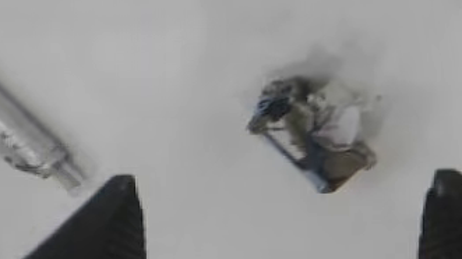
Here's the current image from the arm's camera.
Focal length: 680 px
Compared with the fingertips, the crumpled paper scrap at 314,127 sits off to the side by 0.01 metres to the right.
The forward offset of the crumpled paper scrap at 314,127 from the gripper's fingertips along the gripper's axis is 0.07 metres.
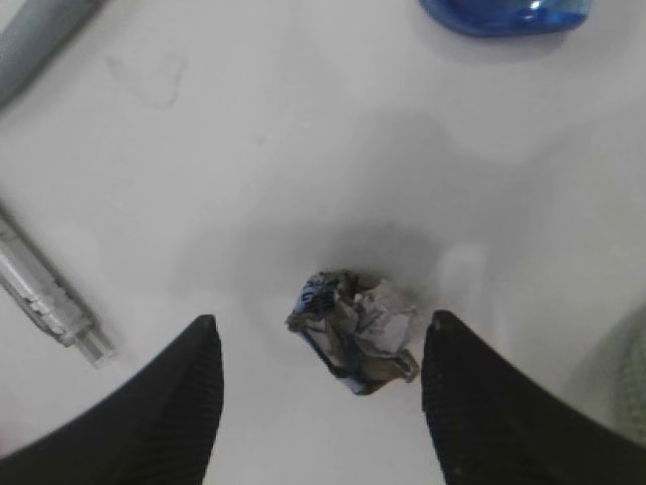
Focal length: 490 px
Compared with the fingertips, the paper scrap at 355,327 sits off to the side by 0.01 metres to the right.
